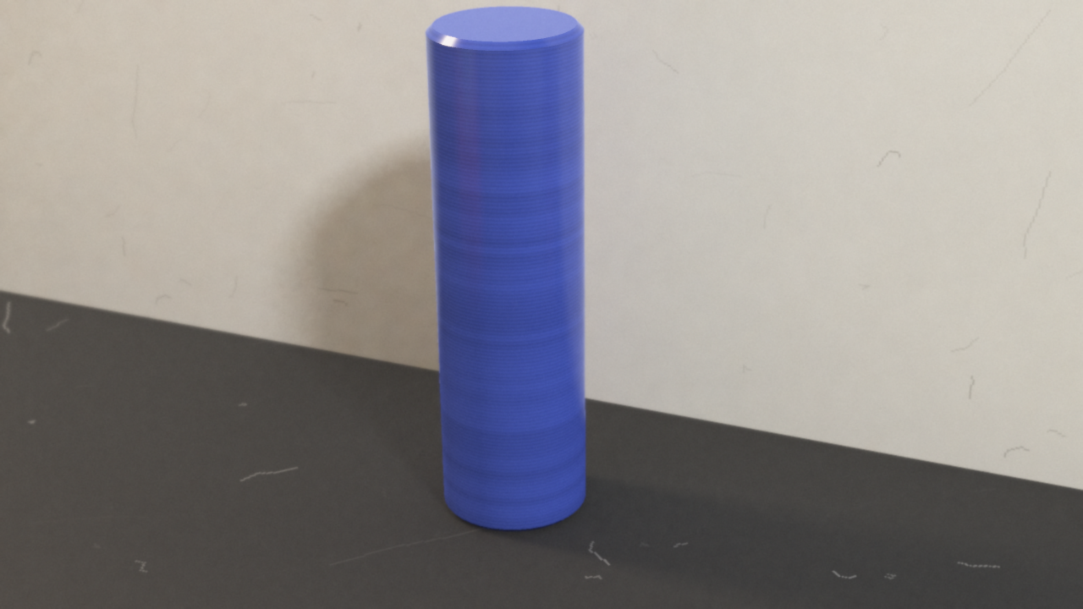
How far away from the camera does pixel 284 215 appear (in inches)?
13.96

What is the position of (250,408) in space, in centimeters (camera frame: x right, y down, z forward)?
(-5.9, 2.1, 33.8)

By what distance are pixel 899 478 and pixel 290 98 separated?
0.471ft

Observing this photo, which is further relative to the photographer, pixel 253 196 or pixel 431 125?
pixel 253 196

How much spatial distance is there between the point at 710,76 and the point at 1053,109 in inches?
2.39

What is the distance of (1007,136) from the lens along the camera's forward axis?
286 mm

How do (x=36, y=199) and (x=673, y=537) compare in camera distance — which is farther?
(x=36, y=199)

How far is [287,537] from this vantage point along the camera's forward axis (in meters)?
0.293

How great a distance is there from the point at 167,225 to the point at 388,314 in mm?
56

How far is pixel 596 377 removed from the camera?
0.338 meters

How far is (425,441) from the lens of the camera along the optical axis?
0.324 m

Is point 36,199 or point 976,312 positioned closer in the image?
point 976,312

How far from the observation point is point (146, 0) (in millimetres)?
348

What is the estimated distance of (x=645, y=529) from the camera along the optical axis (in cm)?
29.3

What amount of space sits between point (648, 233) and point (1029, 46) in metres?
0.080

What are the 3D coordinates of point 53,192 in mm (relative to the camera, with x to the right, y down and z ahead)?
(-111, -25, 379)

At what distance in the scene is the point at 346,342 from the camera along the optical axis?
0.361m
